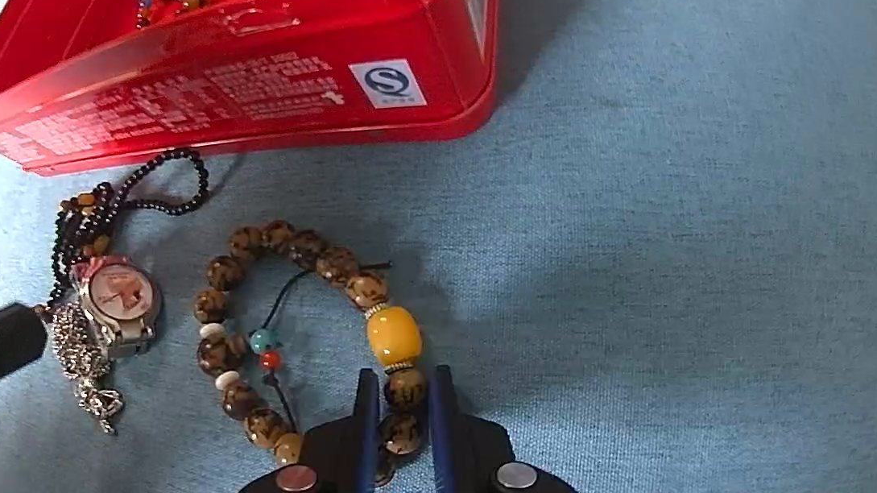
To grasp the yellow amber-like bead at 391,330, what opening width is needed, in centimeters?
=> 1.2 centimeters
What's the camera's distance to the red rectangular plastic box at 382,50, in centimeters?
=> 10.6 centimeters
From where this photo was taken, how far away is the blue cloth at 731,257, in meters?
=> 0.109 meters
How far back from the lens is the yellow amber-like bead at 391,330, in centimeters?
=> 12.0 centimeters
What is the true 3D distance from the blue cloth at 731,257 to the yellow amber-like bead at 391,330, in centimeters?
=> 9.1 centimeters
